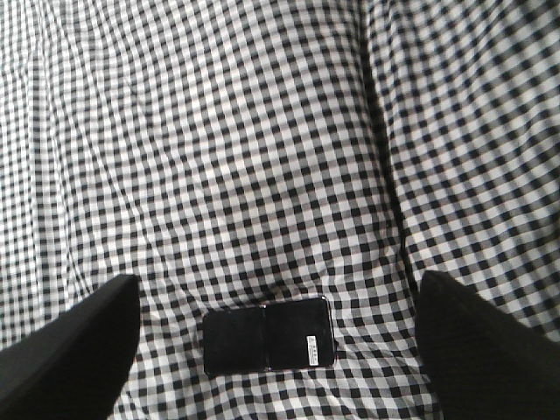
Prompt: Is the phone near (269, 338) leftward or rightward of the gripper? Tell me briefly.
Response: Left, as far as I can tell.

Prompt: Would the gripper still be short of the phone near (269, 338) after advancing 15 cm in the direction it points?
Response: Yes

Prompt: In the gripper's frame of reference, is the phone near (269, 338) up or down from the jaws' axis, and how much? Round it. Tell me briefly.
Response: About 28 cm down.

